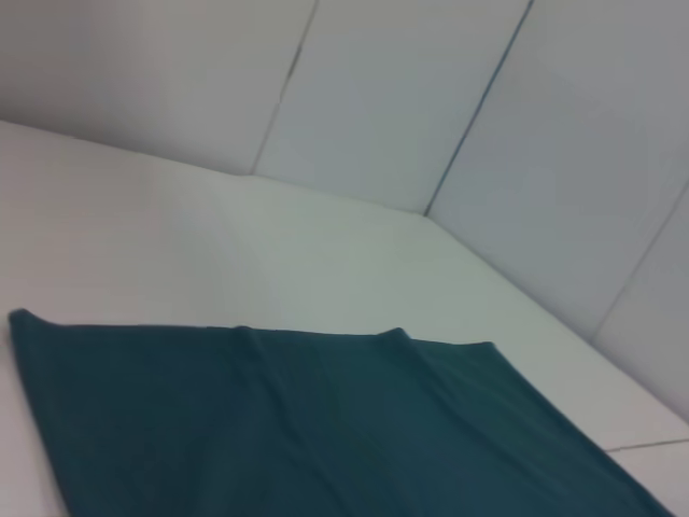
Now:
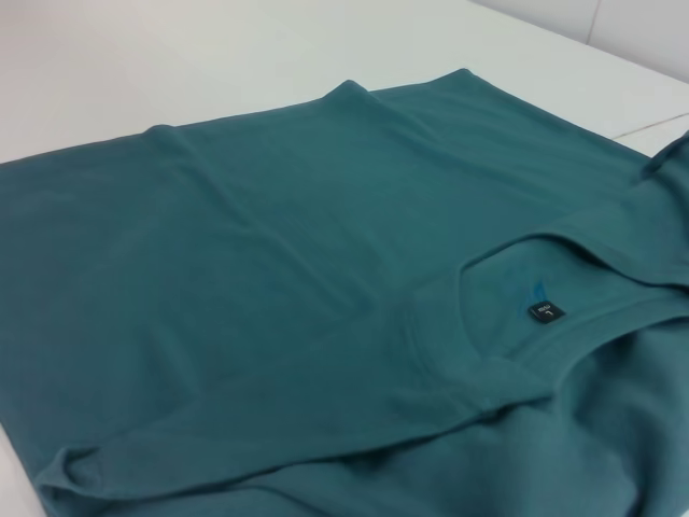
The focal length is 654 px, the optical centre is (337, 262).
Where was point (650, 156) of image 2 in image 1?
[637, 479]
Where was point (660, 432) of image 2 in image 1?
out of view
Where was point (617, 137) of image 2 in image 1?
[610, 450]
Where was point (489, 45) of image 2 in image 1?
[509, 321]
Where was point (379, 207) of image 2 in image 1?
[415, 465]
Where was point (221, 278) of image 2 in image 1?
[282, 502]
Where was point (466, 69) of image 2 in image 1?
[492, 343]
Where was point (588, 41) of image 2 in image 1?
[591, 340]
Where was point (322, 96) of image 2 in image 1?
[374, 333]
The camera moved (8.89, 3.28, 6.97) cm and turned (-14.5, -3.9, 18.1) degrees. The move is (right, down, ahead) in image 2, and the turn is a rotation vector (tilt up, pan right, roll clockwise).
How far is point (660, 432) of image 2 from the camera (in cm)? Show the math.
Same point in image 1: out of view, so can't triangulate
Depth by eye: about 29.7 cm
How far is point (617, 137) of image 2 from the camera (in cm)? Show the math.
Same point in image 1: (610, 450)
Lens distortion: small
Without the rotation = (610, 450) rotated by (14.5, 3.9, -18.1) degrees = (676, 185)
Shift in x = 676 - 617 = 59 px
Pixels from centre = 676 - 337 = 339 px
Depth = (focal length * move right - pixels from centre * move ahead) / shift = (654 * 8.89 - 339 * 6.97) / 59 = (5814.06 - 2362.83) / 59 = 3451.23 / 59 = 58.5 cm
